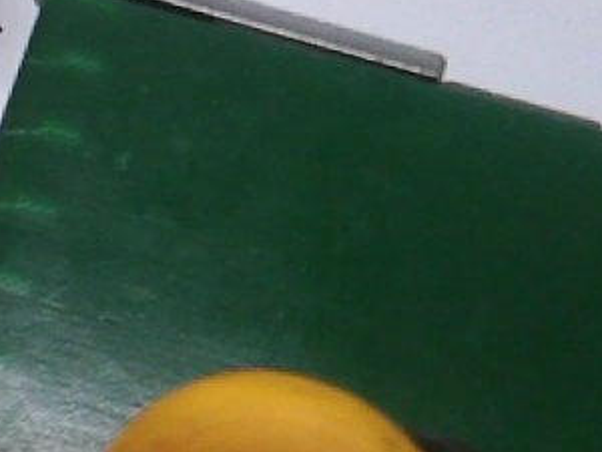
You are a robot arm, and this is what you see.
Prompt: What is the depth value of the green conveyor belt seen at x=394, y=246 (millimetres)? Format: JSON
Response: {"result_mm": 186}

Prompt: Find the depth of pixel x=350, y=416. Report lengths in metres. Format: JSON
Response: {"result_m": 0.102}

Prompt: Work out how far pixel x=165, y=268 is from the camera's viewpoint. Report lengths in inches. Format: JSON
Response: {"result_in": 7.0}

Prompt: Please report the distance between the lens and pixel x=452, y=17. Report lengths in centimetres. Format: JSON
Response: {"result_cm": 28.4}

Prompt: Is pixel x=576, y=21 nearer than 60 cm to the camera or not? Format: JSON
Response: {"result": true}

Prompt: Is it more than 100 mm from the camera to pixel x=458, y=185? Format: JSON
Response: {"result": true}

